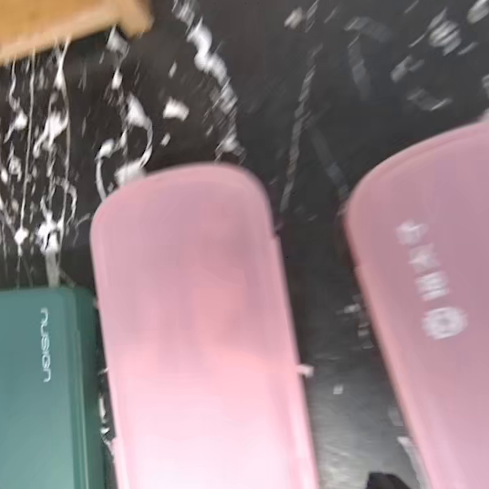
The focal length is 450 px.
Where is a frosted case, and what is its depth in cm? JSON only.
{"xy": [215, 462], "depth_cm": 18.9}
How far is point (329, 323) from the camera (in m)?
0.183
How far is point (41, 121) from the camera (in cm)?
22.1
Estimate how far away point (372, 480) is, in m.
0.094
